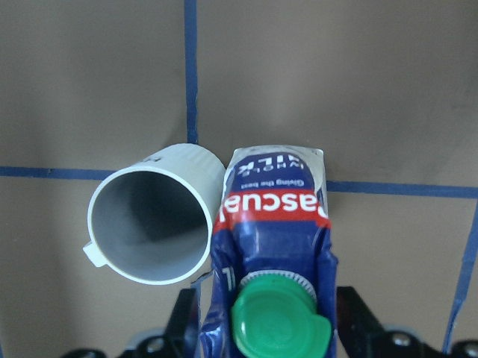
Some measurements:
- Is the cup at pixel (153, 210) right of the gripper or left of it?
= left
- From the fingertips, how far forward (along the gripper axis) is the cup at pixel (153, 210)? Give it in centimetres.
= 14.3
